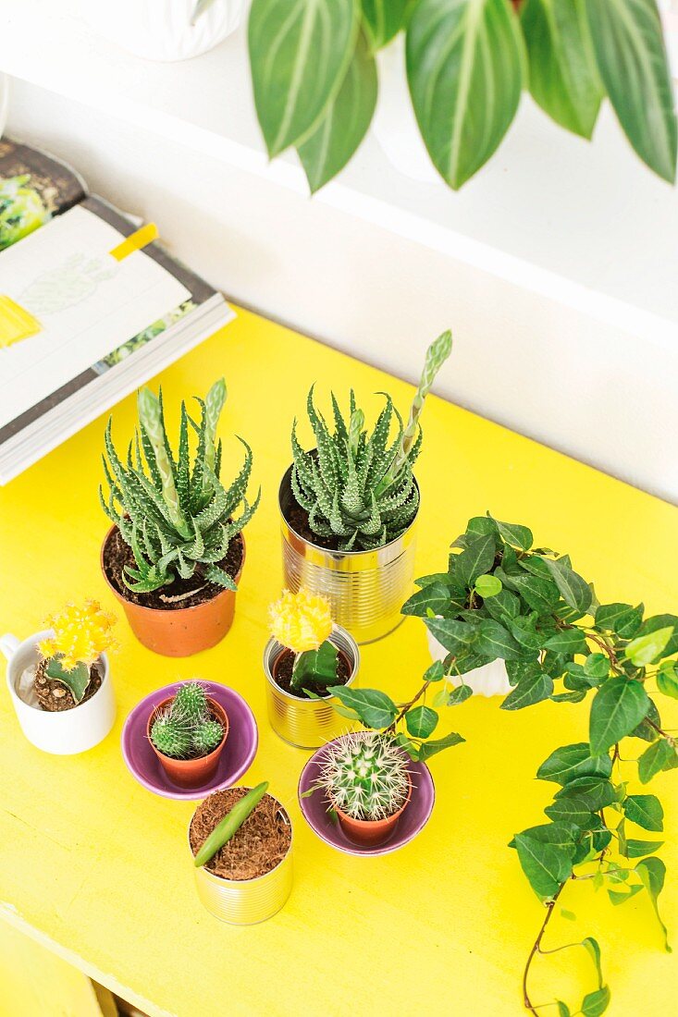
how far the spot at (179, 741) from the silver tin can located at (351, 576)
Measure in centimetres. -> 18.4 cm
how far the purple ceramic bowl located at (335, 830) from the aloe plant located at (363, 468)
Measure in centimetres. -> 26.6 cm
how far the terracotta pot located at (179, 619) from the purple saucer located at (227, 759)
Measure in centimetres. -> 11.2 cm
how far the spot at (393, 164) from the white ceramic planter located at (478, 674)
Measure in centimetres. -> 40.2 cm
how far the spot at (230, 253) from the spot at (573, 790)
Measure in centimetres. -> 63.2 cm
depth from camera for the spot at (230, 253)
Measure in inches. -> 56.8 in
